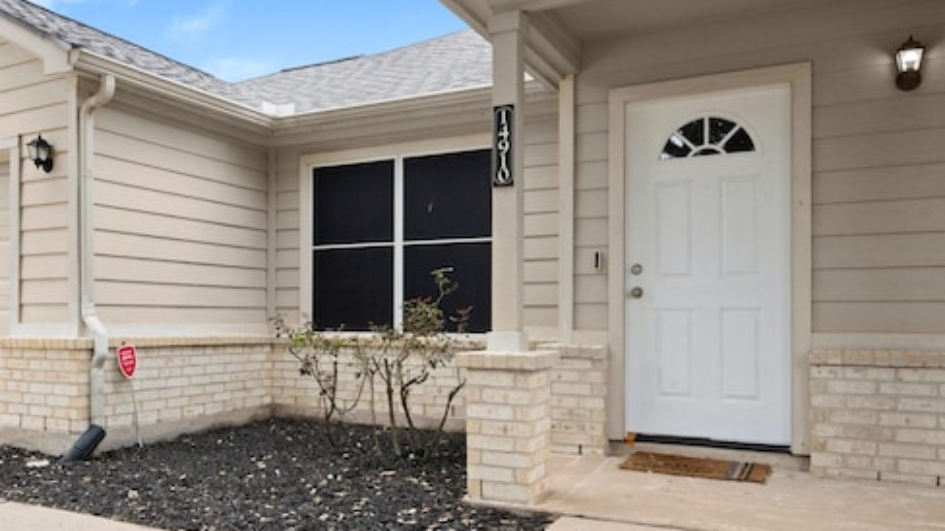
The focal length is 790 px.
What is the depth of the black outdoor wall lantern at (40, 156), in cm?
514.1
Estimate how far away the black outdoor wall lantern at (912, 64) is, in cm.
399.6
